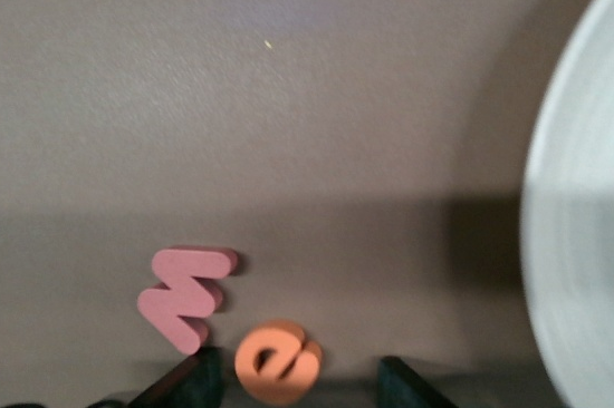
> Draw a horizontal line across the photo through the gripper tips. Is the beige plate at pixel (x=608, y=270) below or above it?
above
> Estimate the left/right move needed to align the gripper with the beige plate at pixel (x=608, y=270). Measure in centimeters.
right: 9.0 centimeters
